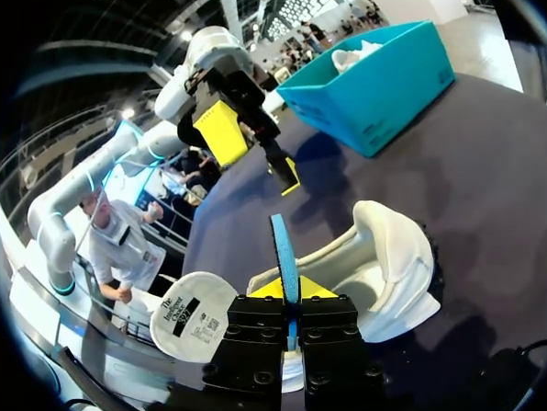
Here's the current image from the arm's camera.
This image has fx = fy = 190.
For this image, determine the depth of the spot at (403, 337).
That's 115 mm.
Checking: how far is the spot at (406, 193) from my camera right now?
It's roughly 197 mm from the lens.
Please identify which of the spot at (283, 155) and the spot at (307, 273) is nearest the camera.
The spot at (307, 273) is closer.
